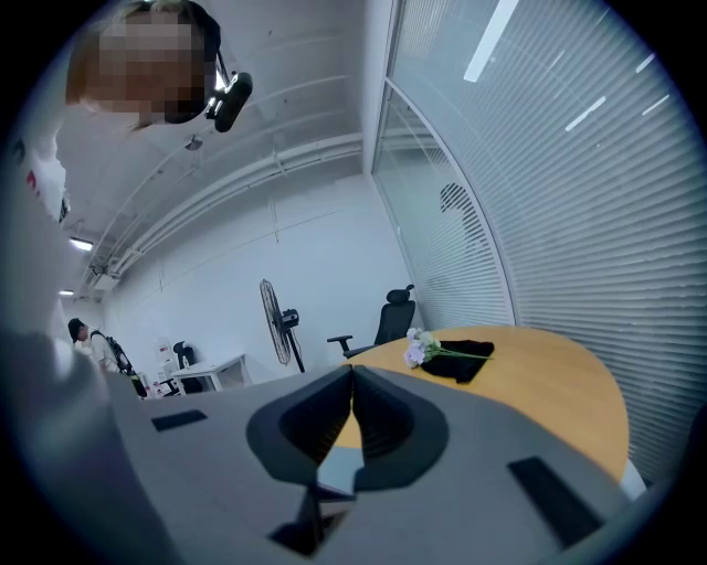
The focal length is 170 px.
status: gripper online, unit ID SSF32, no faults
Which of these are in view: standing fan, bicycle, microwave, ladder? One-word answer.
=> Fan
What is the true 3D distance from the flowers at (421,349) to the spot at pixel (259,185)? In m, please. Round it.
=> 2.8
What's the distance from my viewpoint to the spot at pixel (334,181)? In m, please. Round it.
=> 2.1
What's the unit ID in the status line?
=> The unit ID is SSF32.
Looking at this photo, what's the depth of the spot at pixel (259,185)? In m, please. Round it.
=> 2.1
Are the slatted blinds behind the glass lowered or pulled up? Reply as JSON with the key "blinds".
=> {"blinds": "lowered"}
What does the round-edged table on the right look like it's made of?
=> Its top looks like wood or a wood-effect laminate.
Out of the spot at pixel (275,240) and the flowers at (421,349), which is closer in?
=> flowers at (421,349)
